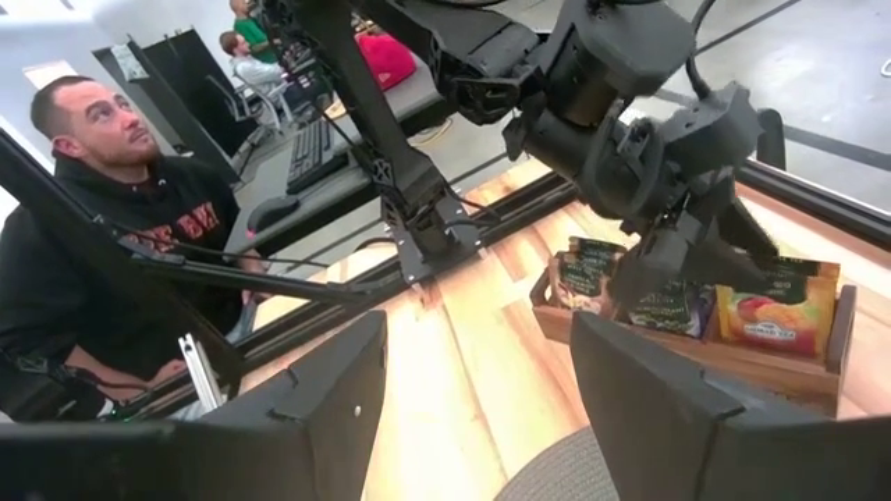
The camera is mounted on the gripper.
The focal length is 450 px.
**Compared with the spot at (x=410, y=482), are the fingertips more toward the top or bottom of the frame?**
Top.

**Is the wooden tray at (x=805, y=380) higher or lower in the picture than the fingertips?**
Lower.

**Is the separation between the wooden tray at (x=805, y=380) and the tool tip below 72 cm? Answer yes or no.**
Yes.

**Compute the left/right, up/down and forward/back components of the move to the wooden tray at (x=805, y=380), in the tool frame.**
Right by 24.2 cm, then down by 13.6 cm, then forward by 16.4 cm.

